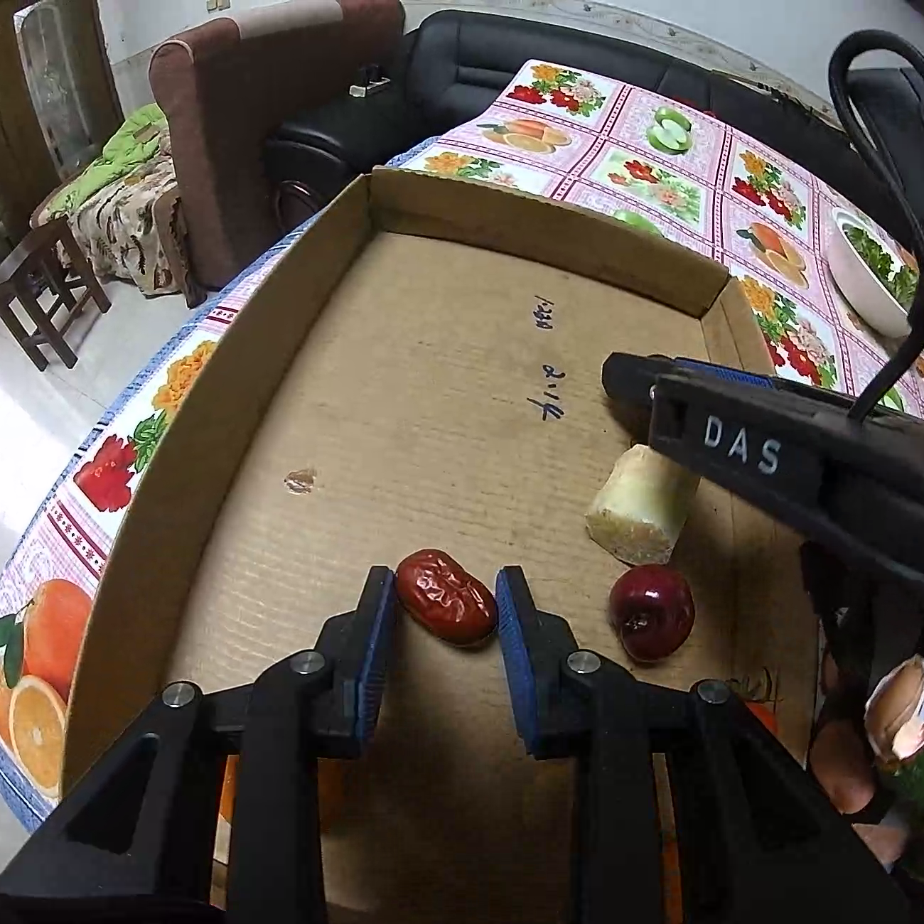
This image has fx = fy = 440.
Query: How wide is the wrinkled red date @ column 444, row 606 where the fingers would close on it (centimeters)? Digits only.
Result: 1.9
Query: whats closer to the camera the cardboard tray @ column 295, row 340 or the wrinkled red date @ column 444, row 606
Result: wrinkled red date
